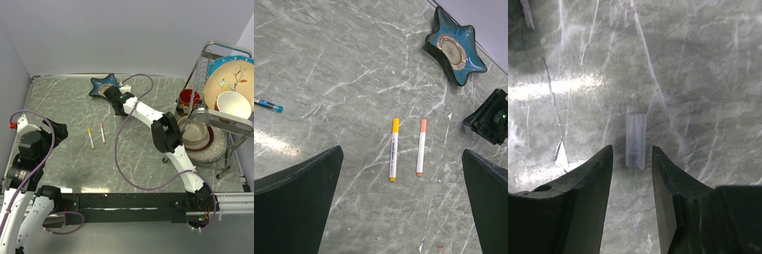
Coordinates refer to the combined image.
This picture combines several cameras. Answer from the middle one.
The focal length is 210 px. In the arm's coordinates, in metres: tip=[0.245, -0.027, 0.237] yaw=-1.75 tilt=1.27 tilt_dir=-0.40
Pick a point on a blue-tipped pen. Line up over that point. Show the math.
Blue-tipped pen: pixel (263, 103)
Going straight down, the gripper lands at: (325, 175)
Gap right in the picture ≈ -0.101 m
Gap up in the picture ≈ 0.096 m
Picture right, in the arm's axes = (cos(yaw), sin(yaw)) = (cos(-1.75), sin(-1.75)) = (-0.178, -0.984)
Picture up, in the arm's axes = (-sin(yaw), cos(yaw)) = (0.984, -0.178)
Move = gap right × picture right + gap up × picture up = -0.101 × (-0.178, -0.984) + 0.096 × (0.984, -0.178) = (0.112, 0.082) m
Goal = tip + move = (0.245, -0.027) + (0.112, 0.082) = (0.357, 0.055) m
Length of the move = √(0.112² + 0.082²) = 0.139 m
Lined up before moving (within 0.02 m)? 0.139 ≥ 0.02, so no
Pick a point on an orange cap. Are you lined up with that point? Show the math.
Orange cap: pixel (423, 125)
Going straight down, the gripper lands at: (325, 175)
Gap right in the picture ≈ 0.188 m
Gap up in the picture ≈ 0.117 m
Picture right, in the arm's axes = (cos(yaw), sin(yaw)) = (cos(-1.75), sin(-1.75)) = (-0.178, -0.984)
Picture up, in the arm's axes = (-sin(yaw), cos(yaw)) = (0.984, -0.178)
Move = gap right × picture right + gap up × picture up = 0.188 × (-0.178, -0.984) + 0.117 × (0.984, -0.178) = (0.082, -0.206) m
Goal = tip + move = (0.245, -0.027) + (0.082, -0.206) = (0.327, -0.233) m
Length of the move = √(0.082² + (-0.206)²) = 0.222 m
Lined up (within 0.02 m)? 0.222 ≥ 0.02, so no
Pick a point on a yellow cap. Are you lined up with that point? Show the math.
Yellow cap: pixel (394, 125)
Going straight down, the gripper lands at: (325, 175)
Gap right in the picture ≈ 0.118 m
Gap up in the picture ≈ 0.104 m
Picture right, in the arm's axes = (cos(yaw), sin(yaw)) = (cos(-1.75), sin(-1.75)) = (-0.178, -0.984)
Picture up, in the arm's axes = (-sin(yaw), cos(yaw)) = (0.984, -0.178)
Move = gap right × picture right + gap up × picture up = 0.118 × (-0.178, -0.984) + 0.104 × (0.984, -0.178) = (0.081, -0.135) m
Goal = tip + move = (0.245, -0.027) + (0.081, -0.135) = (0.326, -0.162) m
Length of the move = √(0.081² + (-0.135)²) = 0.157 m
Lined up (within 0.02 m)? 0.157 ≥ 0.02, so no
